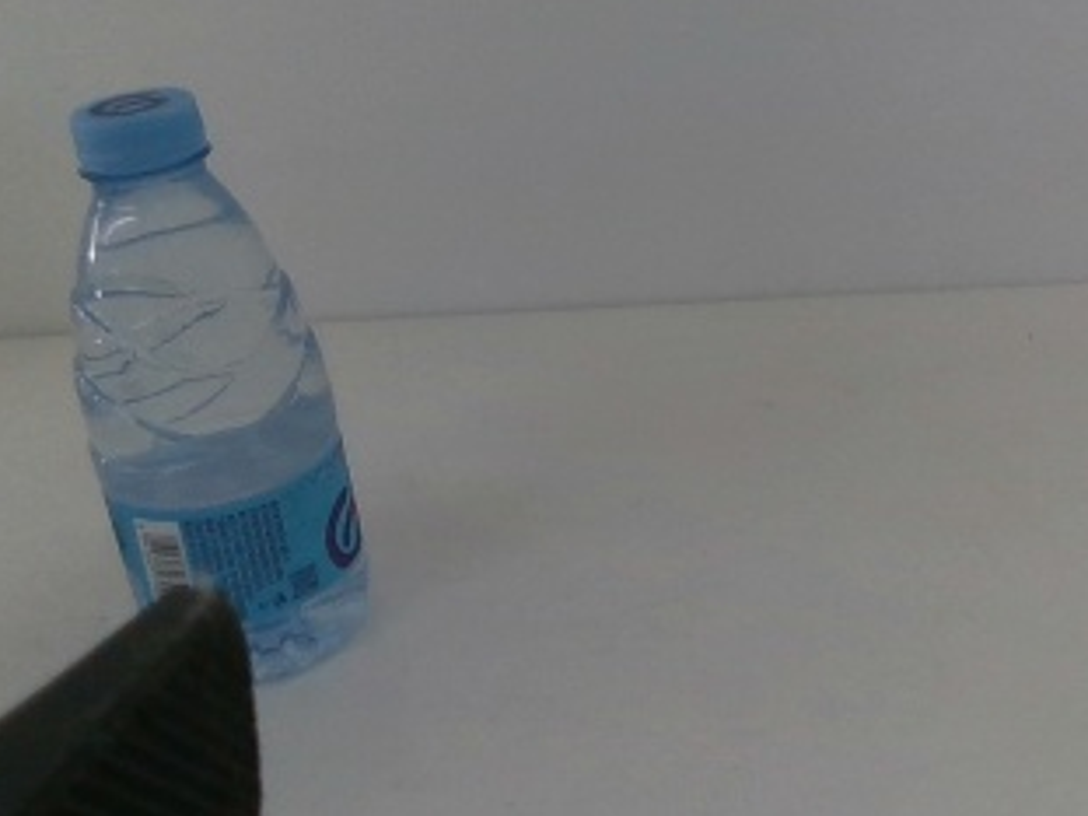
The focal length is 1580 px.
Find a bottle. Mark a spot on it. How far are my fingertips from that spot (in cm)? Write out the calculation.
Where the fingertips would meet: pixel (738, 703), depth ~ 11.9 cm
Bottle: pixel (218, 457), depth ~ 41.3 cm
Forward = object depth - fingertip depth = 41.3 - 11.9 = 29.4 cm
Right of the fingertips ~ -11.9 cm
Down from the fingertips ~ 1.4 cm
Distance = sqrt(forward**2 + right**2 + down**2) = sqrt(29.4**2 + (-11.9)**2 + 1.4**2) = 31.7 cm
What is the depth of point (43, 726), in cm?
9.3
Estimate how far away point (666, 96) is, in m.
0.62
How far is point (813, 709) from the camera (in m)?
0.41
